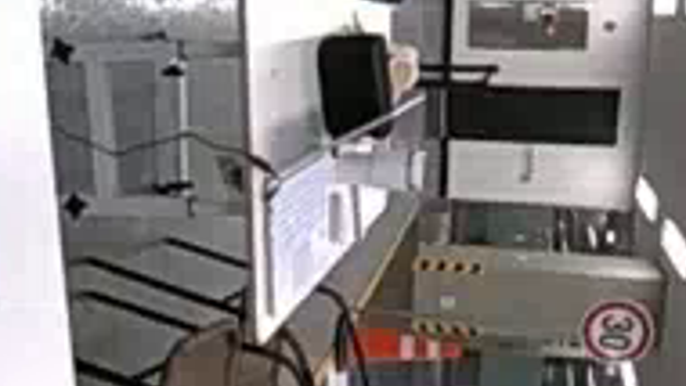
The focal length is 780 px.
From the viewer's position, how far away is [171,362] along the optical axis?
157.8 centimetres

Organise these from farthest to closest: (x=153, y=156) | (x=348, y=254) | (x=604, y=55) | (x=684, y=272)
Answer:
(x=604, y=55), (x=684, y=272), (x=348, y=254), (x=153, y=156)

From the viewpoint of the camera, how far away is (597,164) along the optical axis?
32.174 feet

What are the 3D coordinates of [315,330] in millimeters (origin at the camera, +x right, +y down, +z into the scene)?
(-155, 816, 4627)

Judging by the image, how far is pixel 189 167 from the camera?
8.741 feet

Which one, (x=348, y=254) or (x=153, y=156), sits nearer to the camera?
(x=153, y=156)

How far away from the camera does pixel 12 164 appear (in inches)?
21.56

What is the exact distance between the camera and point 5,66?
0.54 metres

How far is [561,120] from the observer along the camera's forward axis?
9.73m

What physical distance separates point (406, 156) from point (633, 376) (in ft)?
27.98

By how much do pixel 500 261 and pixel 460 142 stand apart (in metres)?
2.21

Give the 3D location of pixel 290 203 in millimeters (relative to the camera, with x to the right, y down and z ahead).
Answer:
(-89, 20, 1364)

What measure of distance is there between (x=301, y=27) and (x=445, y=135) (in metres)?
8.91

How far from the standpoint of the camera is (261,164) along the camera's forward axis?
1203 millimetres

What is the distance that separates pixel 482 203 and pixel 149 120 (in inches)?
331.20

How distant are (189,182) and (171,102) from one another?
26.1 cm

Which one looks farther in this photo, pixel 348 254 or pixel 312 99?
pixel 348 254

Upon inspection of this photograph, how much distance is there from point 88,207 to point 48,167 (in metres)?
0.84

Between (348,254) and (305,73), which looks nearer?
(305,73)

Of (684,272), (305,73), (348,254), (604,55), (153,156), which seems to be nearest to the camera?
(305,73)

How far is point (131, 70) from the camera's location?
224.9 cm

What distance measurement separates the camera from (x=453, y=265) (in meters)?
8.54

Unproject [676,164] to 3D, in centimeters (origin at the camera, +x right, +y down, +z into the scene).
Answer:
(335.9, -28.9, 772.8)
